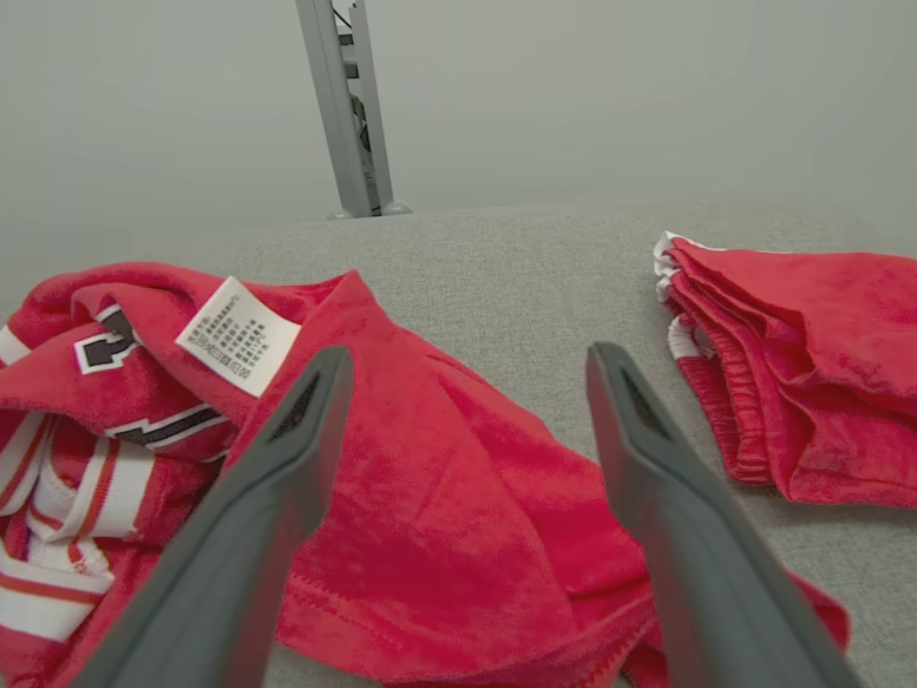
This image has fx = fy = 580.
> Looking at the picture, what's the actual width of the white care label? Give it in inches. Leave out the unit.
1.1
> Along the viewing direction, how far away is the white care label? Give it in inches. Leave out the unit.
6.9
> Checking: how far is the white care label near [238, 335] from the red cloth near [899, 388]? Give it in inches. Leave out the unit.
8.6
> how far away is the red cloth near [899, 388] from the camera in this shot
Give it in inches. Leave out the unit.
7.7
